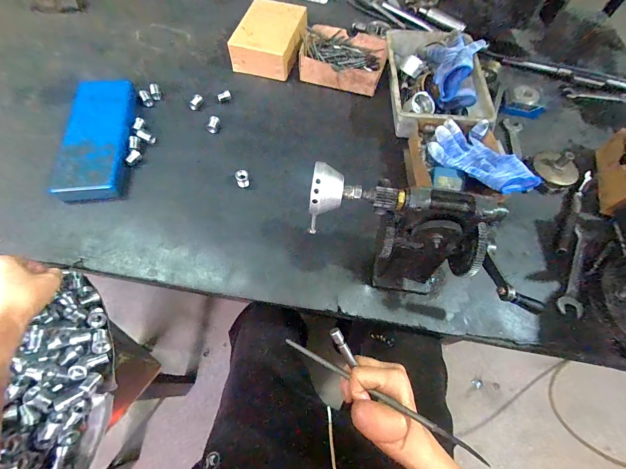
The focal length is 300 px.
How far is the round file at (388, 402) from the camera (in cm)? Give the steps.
Edge pixels: (285, 339), (483, 458)
Real size ≈ 24.1 cm
Size in pixels = √((483 - 285)² + (458 - 339)²) = 231 px
Distance from the camera = focal length × real size / size in pixels = 300 × 24.1 / 231 = 31.3 cm
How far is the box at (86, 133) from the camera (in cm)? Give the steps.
Edge pixels: (104, 80), (83, 201)
Real size ≈ 20.7 cm
Size in pixels = √((104 - 83)² + (201 - 80)²) = 123 px
Distance from the camera = focal length × real size / size in pixels = 300 × 20.7 / 123 = 50.5 cm
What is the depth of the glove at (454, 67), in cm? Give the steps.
Edge pixels: (454, 33), (454, 111)
Real size ≈ 14.6 cm
Size in pixels = 111 - 33 = 78 px
Distance from the camera = focal length × real size / size in pixels = 300 × 14.6 / 78 = 56.2 cm
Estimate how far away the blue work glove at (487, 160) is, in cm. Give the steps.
Edge pixels: (434, 130), (542, 181)
Real size ≈ 19.3 cm
Size in pixels = √((542 - 434)² + (181 - 130)²) = 119 px
Distance from the camera = focal length × real size / size in pixels = 300 × 19.3 / 119 = 48.7 cm
